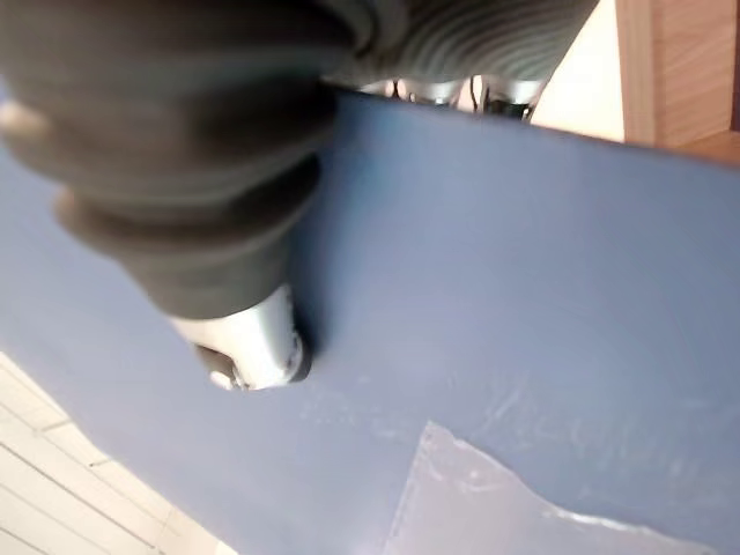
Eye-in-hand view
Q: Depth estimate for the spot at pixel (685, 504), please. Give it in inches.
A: 3.0 inches
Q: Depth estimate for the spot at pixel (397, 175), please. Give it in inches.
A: 2.6 inches
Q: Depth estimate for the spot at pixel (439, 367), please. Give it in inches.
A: 3.3 inches
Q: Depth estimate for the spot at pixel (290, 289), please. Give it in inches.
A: 3.4 inches
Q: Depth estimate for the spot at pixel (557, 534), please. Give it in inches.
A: 3.8 inches
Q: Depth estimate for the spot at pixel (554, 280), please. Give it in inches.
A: 2.5 inches
